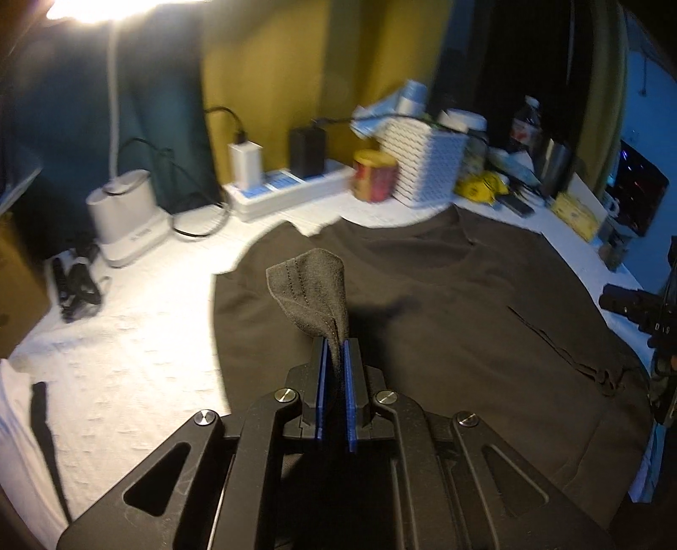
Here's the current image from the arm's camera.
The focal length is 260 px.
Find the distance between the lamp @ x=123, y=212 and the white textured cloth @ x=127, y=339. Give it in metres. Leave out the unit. 0.162
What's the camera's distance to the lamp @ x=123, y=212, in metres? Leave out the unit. 0.222
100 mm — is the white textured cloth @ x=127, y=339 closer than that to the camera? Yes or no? no
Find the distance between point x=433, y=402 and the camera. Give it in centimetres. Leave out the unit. 15.6
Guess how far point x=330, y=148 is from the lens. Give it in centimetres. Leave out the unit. 37.2
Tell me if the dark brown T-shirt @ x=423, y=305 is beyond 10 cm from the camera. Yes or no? yes
